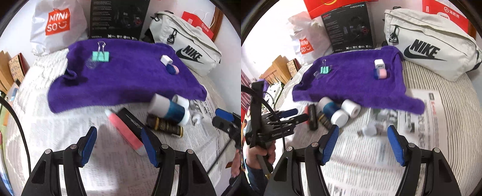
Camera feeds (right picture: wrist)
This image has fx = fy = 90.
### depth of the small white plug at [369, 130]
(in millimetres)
159 mm

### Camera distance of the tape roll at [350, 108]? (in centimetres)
18.3 cm

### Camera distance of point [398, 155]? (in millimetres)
73 mm

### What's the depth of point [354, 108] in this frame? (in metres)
0.184 m

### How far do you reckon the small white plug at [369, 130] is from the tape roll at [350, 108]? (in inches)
2.2 in

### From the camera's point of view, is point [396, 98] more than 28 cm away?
nope

